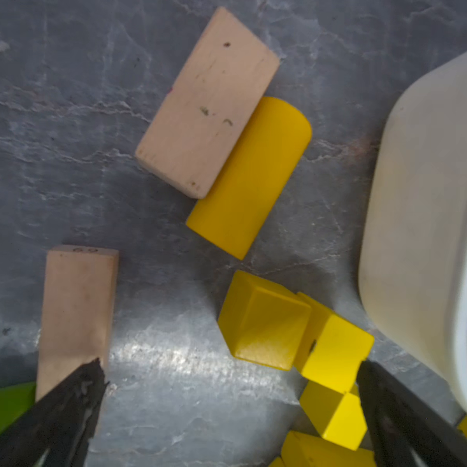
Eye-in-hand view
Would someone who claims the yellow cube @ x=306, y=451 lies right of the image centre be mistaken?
no
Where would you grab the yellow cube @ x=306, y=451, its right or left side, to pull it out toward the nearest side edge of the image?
right
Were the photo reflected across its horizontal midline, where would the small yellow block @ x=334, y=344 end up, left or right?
right
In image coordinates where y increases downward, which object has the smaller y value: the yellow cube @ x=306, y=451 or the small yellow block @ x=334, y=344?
the small yellow block
